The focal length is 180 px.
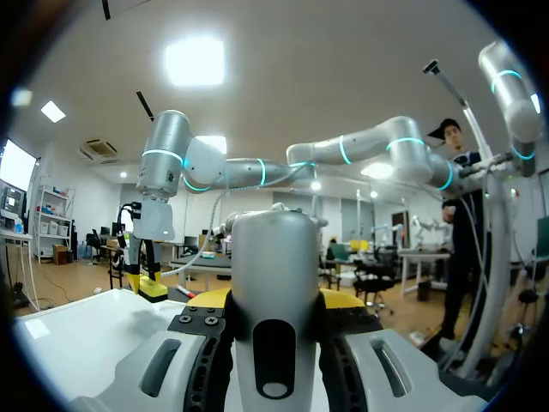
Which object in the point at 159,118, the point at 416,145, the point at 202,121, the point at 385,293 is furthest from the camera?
the point at 385,293

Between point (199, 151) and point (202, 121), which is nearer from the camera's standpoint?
point (199, 151)

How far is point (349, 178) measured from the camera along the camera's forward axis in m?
4.22

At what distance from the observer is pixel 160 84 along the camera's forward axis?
1419 millimetres

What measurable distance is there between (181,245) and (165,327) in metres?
4.49

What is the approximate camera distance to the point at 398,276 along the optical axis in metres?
3.25

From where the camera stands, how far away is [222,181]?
0.49 meters

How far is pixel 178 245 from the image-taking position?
4106mm

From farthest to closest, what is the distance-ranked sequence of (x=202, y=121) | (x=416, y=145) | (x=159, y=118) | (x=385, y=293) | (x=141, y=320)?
1. (x=385, y=293)
2. (x=202, y=121)
3. (x=416, y=145)
4. (x=159, y=118)
5. (x=141, y=320)

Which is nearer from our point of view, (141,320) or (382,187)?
(141,320)

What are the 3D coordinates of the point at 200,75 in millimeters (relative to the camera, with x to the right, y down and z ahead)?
(-824, -1442, 1371)

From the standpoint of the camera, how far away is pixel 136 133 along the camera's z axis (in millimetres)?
2237

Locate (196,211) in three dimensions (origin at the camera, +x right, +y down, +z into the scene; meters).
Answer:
(-2.204, -0.021, 4.552)

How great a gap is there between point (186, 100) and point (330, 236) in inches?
180.16

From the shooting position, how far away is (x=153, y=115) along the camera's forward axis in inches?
76.41

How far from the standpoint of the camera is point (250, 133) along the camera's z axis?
274.7 cm

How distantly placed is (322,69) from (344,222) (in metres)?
4.21

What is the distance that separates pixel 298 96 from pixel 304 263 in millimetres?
2344

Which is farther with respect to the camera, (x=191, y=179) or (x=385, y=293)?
(x=385, y=293)

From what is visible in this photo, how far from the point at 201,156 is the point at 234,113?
2.29 metres

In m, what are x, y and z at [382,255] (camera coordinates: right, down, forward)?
(1.565, 0.651, 2.385)

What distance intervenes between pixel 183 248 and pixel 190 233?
1.557 ft

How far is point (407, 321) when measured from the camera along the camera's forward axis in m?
1.47
